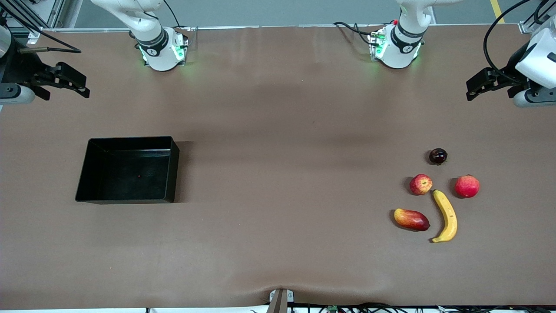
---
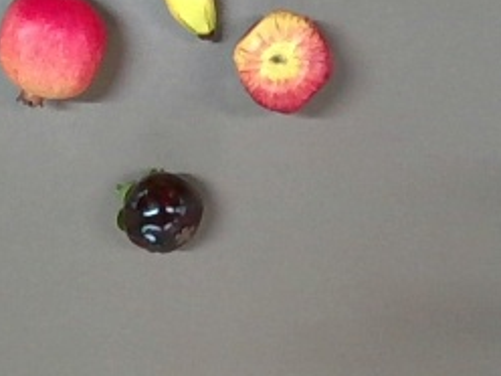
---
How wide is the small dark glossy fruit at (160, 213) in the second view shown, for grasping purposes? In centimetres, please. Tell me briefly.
About 5.9 centimetres.

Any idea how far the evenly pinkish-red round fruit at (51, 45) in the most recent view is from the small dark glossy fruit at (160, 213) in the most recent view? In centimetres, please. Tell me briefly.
About 13.8 centimetres.

